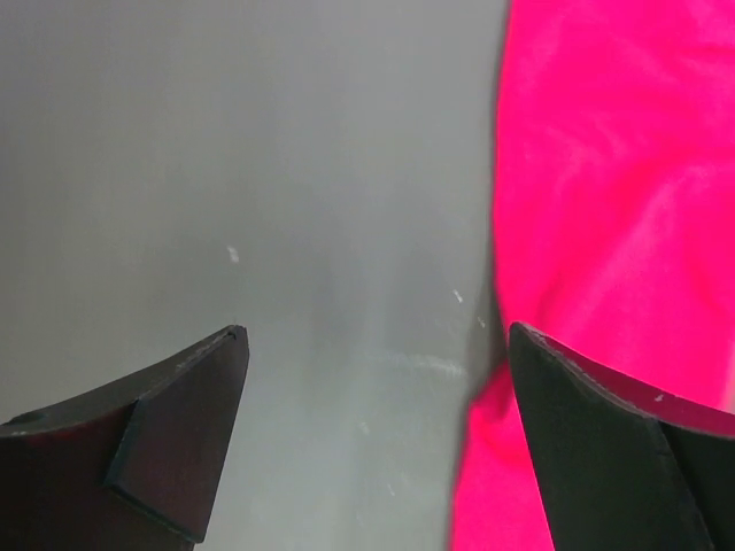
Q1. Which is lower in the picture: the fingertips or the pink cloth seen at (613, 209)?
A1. the fingertips

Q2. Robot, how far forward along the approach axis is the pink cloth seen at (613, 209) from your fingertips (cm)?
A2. 12.3

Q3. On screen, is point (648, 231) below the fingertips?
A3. no

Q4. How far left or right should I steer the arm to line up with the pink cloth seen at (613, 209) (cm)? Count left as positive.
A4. -14.2

